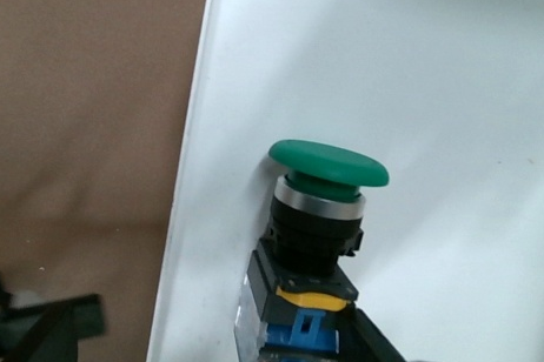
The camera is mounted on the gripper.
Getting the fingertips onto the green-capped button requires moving 0.048 m to the right, 0.044 m up and 0.035 m forward.
